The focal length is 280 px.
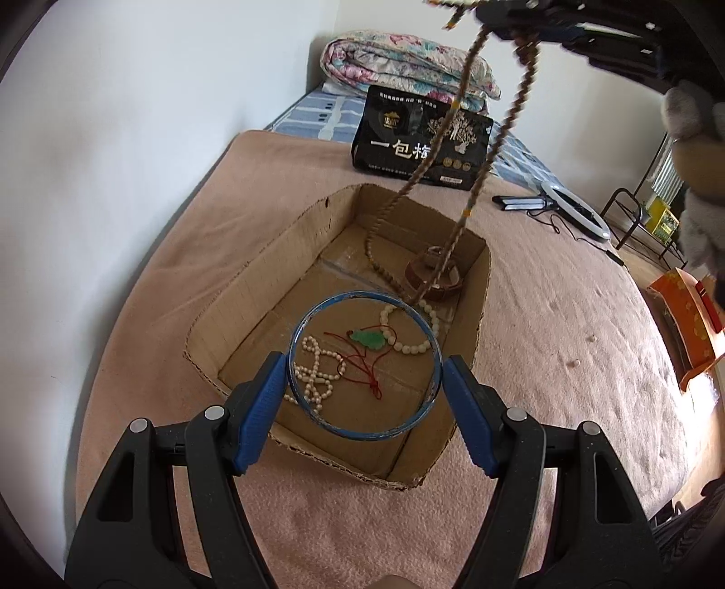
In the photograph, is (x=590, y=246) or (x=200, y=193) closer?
(x=200, y=193)

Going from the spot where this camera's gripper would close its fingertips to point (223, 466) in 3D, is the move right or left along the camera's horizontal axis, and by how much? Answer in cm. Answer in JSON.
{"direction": "left", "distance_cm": 3.4}

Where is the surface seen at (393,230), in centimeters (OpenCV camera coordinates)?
(3.6, -6.6, 32.8)

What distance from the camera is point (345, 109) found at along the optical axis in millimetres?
775

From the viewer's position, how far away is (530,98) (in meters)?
1.185

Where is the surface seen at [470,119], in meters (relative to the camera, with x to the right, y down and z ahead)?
(0.185, -0.289, 0.396)

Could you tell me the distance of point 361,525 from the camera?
0.483 feet

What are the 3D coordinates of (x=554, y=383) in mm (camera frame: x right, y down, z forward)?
(214, 109, 246)

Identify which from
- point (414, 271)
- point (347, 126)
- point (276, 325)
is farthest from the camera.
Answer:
point (347, 126)

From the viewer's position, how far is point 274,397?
9.3 centimetres

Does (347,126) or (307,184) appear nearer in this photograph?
(307,184)

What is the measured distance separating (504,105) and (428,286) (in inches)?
65.53

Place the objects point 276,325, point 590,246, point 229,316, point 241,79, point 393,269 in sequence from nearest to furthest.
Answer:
point 229,316 → point 276,325 → point 393,269 → point 241,79 → point 590,246

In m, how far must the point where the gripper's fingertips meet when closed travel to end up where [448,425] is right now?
0.075

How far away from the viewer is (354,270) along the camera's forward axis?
29.1 centimetres

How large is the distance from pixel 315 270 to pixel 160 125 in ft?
0.880

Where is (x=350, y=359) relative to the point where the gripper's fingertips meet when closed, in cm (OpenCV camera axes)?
(-1.0, 2.6, 9.7)

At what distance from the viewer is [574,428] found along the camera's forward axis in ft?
0.693

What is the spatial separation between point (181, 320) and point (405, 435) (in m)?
0.219

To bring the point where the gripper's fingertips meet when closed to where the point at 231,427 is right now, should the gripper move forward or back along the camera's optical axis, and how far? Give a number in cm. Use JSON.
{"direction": "back", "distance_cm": 6.4}

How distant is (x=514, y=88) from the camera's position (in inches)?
45.50

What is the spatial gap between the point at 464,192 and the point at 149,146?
20.11 inches

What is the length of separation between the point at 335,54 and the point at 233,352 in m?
1.066

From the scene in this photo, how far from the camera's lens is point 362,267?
295 millimetres

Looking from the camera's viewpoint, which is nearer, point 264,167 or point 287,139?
point 264,167

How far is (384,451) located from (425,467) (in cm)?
5.9

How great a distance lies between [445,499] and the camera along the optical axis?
0.167m
